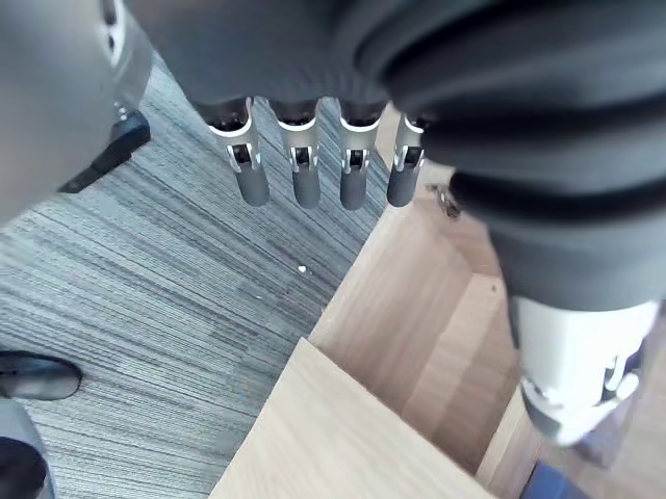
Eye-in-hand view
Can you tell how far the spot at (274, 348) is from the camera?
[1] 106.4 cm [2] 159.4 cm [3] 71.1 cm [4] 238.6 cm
[3] 71.1 cm
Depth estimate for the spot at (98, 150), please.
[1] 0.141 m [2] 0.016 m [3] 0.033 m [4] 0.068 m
[1] 0.141 m
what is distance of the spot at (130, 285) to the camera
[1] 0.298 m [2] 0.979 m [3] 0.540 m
[3] 0.540 m
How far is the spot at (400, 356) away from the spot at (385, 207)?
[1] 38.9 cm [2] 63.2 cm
[1] 38.9 cm
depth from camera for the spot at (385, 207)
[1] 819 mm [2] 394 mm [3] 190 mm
[1] 819 mm
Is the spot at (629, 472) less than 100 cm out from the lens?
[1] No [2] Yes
[2] Yes
